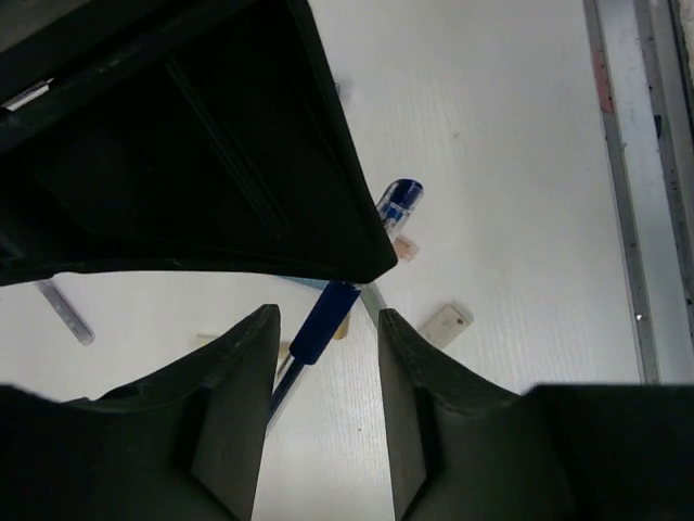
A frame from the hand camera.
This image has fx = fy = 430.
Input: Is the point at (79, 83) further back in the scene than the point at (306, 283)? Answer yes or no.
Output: no
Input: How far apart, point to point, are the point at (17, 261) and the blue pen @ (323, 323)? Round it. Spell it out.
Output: eight centimetres
